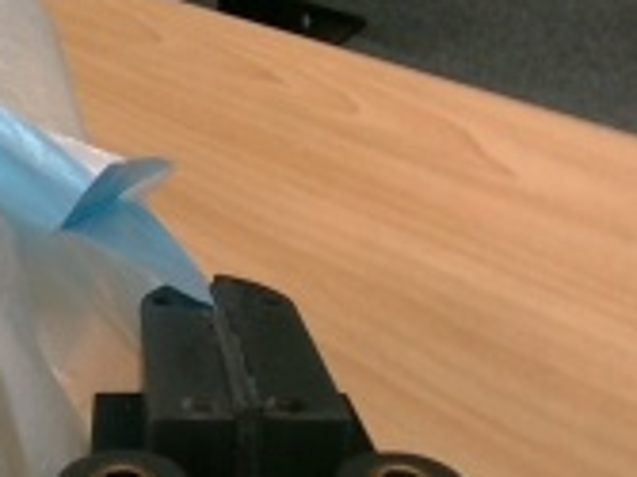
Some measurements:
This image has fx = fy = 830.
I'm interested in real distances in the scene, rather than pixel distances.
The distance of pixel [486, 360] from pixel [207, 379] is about 22.8 centimeters.
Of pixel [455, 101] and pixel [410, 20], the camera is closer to pixel [455, 101].
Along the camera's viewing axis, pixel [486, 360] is 30.4 centimeters out.
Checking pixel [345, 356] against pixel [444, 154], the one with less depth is pixel [345, 356].
